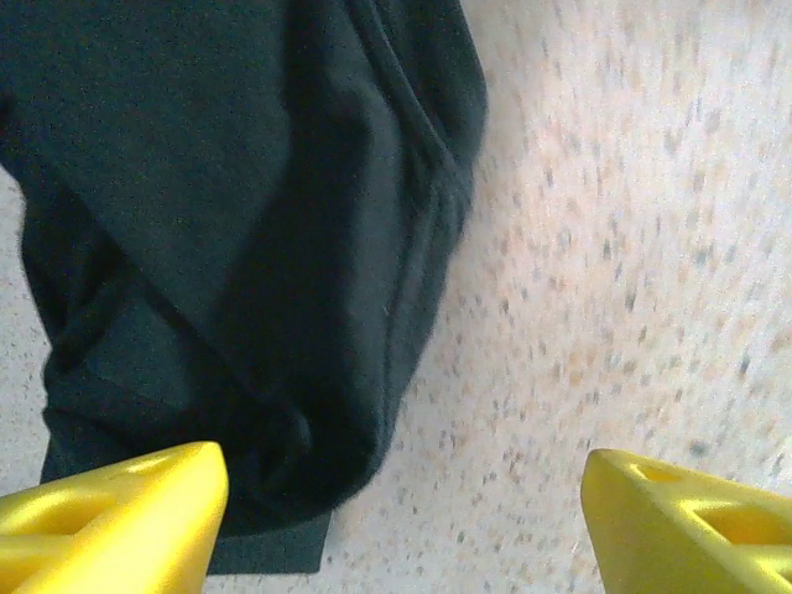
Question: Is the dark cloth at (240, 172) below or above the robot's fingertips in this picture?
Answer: above

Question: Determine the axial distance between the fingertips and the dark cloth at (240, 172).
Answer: 10.4 centimetres

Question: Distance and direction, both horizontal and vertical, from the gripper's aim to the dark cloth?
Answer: 5.8 centimetres left, 3.4 centimetres up

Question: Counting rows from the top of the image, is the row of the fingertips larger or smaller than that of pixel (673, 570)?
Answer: smaller

